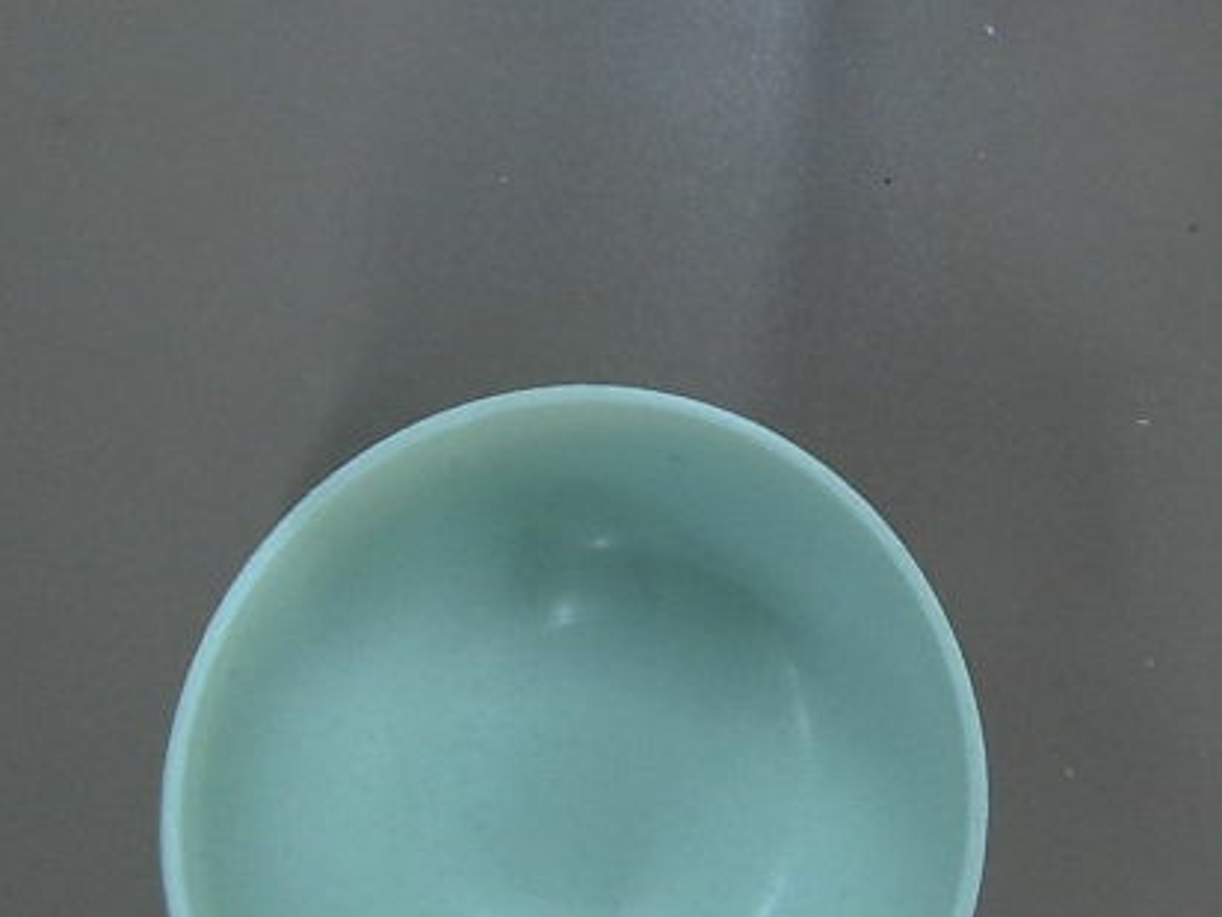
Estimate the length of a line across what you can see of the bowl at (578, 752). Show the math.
Actual size ≈ 13.2 cm
Edge pixels: (176, 726), (977, 726)
Apparent size = 977 - 176 = 801 px
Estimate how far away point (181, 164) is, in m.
0.301
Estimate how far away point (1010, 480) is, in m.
0.296
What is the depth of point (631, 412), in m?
0.242
